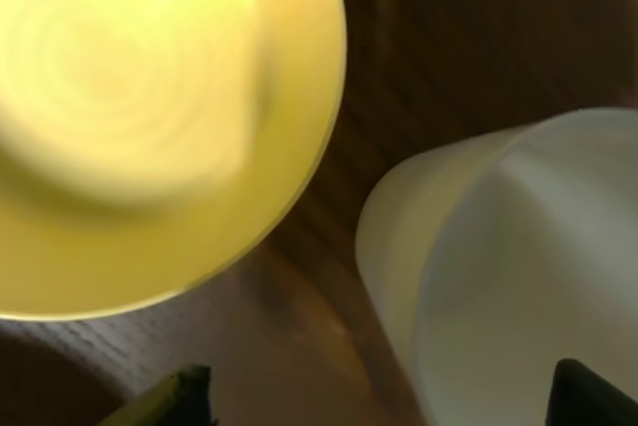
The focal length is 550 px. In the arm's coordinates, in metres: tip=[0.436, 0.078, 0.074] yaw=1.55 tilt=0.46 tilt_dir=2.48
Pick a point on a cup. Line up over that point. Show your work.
Cup: at (475, 259)
Spot straight below the gripper: (292, 279)
Error right in the picture ≈ 0.062 m
Error up in the picture ≈ 0.004 m
Picture right, in the arm's axes = (cos(yaw), sin(yaw)) = (cos(1.55), sin(1.55)) = (0.021, 1.000)
Picture up, in the arm's axes = (-sin(yaw), cos(yaw)) = (-1.000, 0.021)
Move = error right × picture right + error up × picture up = 0.062 × (0.021, 1.000) + 0.004 × (-1.000, 0.021) = (-0.003, 0.062) m
New position = tip + move = (0.436, 0.078) + (-0.003, 0.062) = (0.433, 0.140) m
Length of the move = √((-0.003)² + 0.062²) = 0.062 m
Already lined up (within 0.02 m)? 0.062 ≥ 0.02, so no
